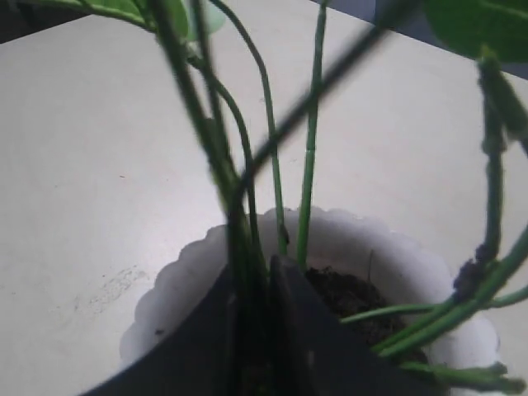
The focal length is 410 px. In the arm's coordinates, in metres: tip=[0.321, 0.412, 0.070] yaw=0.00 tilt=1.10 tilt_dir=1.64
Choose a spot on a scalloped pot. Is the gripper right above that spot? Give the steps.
Scalloped pot: at (349, 243)
Going straight down, the gripper lands at: (286, 383)
Offset right in the image ≈ 0.030 m
Offset up in the image ≈ 0.027 m
Image right, in the arm's axes = (cos(yaw), sin(yaw)) = (cos(0.00), sin(0.00)) = (1.000, 0.000)
Image up, in the arm's axes = (-sin(yaw), cos(yaw)) = (0.000, 1.000)
Move = offset right · image right + offset up · image up = 0.030 · (1.000, 0.000) + 0.027 · (0.000, 1.000) = (0.030, 0.027) m
New position = tip + move = (0.321, 0.412) + (0.030, 0.027) = (0.351, 0.439) m
Length of the move = √(0.030² + 0.027²) = 0.040 m
Lined up (within 0.02 m)? 0.040 ≥ 0.02, so no
